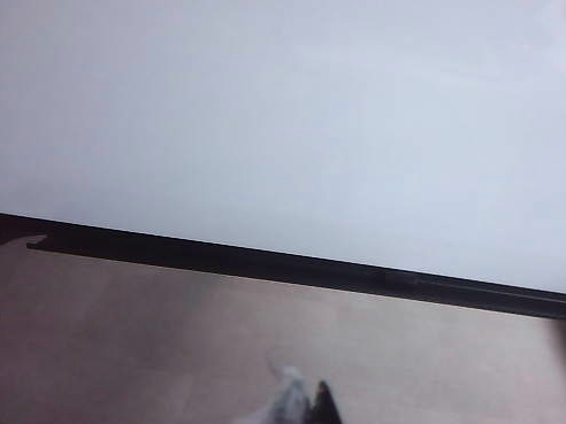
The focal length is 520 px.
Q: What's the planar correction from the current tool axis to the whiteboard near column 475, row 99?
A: Right 10.2 cm, then down 6.1 cm
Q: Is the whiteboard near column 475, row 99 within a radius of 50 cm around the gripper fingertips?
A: Yes
